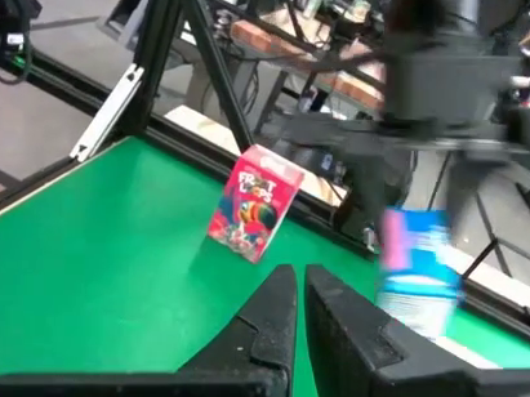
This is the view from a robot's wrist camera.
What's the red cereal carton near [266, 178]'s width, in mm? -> Approximately 75 mm
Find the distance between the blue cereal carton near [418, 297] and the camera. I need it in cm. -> Approximately 25.7 cm
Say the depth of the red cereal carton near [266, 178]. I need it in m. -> Approximately 0.464 m
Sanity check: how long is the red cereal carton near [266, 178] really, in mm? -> Approximately 126 mm
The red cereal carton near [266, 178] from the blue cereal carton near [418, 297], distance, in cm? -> Approximately 24.5 cm
